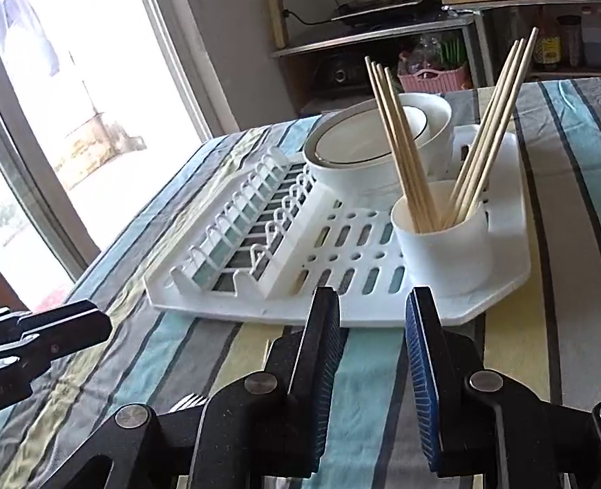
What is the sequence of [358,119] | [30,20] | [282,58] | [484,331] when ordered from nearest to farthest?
[484,331], [358,119], [282,58], [30,20]

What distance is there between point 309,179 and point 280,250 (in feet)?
0.46

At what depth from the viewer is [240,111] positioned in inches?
54.30

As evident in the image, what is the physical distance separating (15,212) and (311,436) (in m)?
1.21

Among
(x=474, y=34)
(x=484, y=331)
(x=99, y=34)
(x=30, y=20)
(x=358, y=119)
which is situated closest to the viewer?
(x=484, y=331)

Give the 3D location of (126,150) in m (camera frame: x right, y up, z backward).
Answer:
(-1.603, 0.799, -3.578)

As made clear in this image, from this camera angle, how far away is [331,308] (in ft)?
0.36

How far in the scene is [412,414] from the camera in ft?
0.81

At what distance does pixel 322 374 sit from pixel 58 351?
0.17 meters

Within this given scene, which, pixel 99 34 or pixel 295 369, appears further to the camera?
pixel 99 34

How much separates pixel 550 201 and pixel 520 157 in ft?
0.24

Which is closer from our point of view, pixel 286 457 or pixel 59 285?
pixel 286 457

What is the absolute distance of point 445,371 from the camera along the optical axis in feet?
0.27

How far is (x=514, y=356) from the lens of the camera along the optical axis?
0.25 metres

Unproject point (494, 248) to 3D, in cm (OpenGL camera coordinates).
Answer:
(15.1, -0.6, -31.0)

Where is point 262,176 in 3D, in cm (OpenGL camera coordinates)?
(-4.9, 8.5, -53.4)

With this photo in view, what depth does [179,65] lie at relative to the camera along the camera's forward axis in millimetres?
1254

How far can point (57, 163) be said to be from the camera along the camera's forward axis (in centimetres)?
329.9

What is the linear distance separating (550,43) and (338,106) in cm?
81.6

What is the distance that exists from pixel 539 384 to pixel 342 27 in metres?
1.41

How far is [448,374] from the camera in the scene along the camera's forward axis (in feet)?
0.27

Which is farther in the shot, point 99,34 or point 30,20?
point 99,34

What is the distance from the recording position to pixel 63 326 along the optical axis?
198 millimetres
